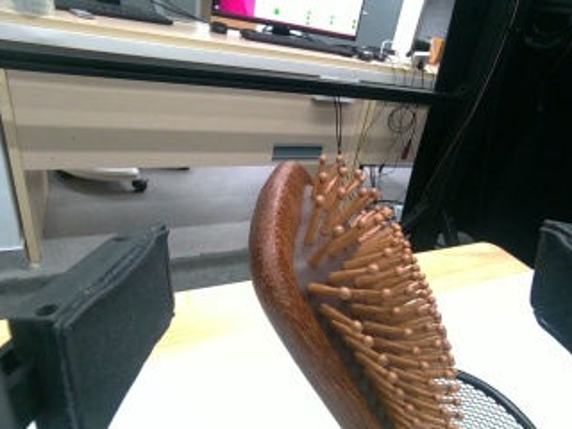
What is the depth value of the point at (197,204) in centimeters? 177.0 centimeters
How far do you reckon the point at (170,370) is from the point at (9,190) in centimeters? 111.2 centimeters
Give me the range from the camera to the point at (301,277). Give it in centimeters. 10.4 centimeters
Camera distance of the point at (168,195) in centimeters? 180.7 centimeters
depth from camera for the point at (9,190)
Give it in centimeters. 114.8 centimeters
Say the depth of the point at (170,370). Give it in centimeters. 29.9 centimeters
